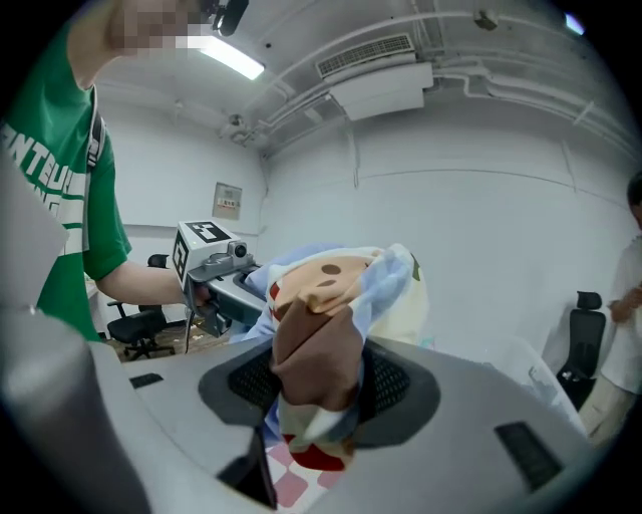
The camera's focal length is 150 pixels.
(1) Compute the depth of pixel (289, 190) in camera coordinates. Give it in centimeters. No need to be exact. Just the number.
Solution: 225
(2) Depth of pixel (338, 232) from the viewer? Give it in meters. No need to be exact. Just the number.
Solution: 1.78
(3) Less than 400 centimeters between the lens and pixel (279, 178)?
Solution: Yes
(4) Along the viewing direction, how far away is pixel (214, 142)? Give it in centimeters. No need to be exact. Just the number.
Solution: 170
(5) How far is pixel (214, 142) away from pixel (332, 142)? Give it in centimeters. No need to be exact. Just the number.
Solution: 181
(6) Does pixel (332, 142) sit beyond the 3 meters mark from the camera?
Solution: No
